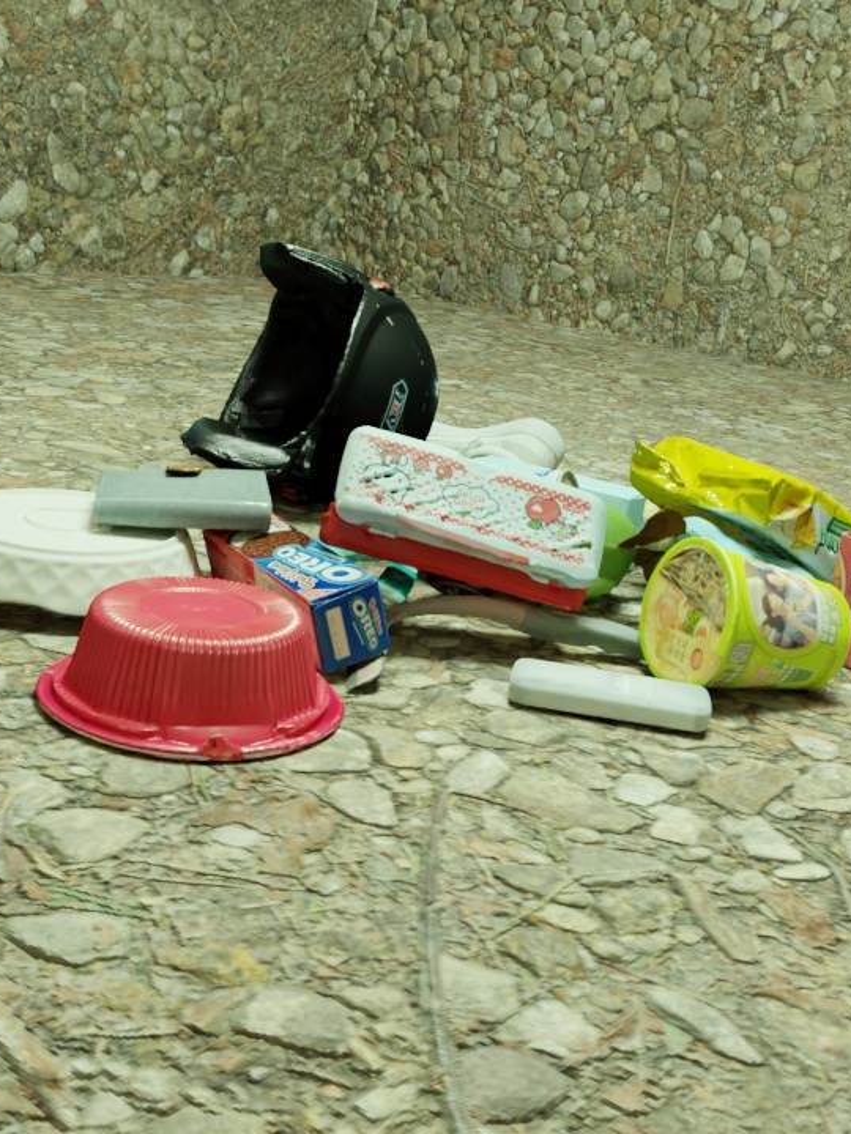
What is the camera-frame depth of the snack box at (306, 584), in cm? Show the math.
Edges: (212, 529), (377, 675)
Physical span parallel to the image plane ≈ 16.0 cm
Apparent span = √((377 − 212)² + (675 − 529)²) = 220 px
Focal length ≈ 1450 px
Depth = focal length × physical span ÷ apparent span = 1450 × 16.0 ÷ 220 = 105.5 cm
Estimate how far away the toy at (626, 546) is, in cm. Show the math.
Edges: (432, 587), (686, 523)
Physical span parallel to the image plane ≈ 22.2 cm
Apparent span = √((686 − 432)² + (587 − 523)²) = 262 px
Depth = focal length × physical span ÷ apparent span = 1450 × 22.2 ÷ 262 = 122.9 cm
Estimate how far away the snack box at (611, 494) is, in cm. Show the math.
Edges: (487, 455), (608, 591)
Physical span parallel to the image plane ≈ 17.2 cm
Apparent span = √((608 − 487)² + (591 − 455)²) = 182 px
Depth = focal length × physical span ÷ apparent span = 1450 × 17.2 ÷ 182 = 137.0 cm
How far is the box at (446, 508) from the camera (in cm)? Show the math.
Edges: (337, 477), (602, 558)
Physical span parallel to the image plane ≈ 20.3 cm
Apparent span = √((602 − 337)² + (558 − 477)²) = 277 px
Depth = focal length × physical span ÷ apparent span = 1450 × 20.3 ÷ 277 = 106.3 cm
